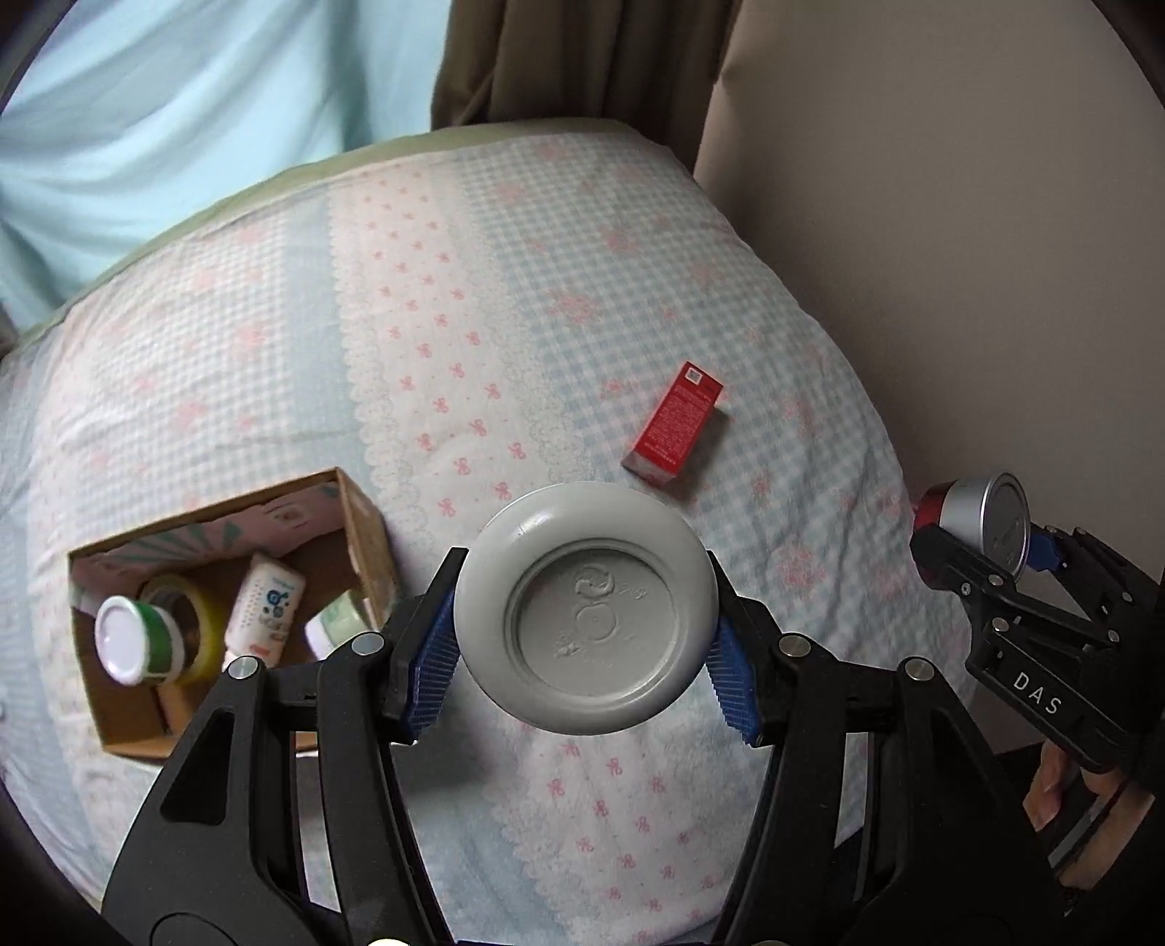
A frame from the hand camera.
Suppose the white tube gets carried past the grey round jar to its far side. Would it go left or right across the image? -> Right.
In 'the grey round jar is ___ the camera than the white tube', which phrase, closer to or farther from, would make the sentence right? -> Closer to.
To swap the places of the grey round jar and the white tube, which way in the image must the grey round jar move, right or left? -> Left.
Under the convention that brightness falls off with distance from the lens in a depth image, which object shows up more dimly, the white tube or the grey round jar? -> The white tube.
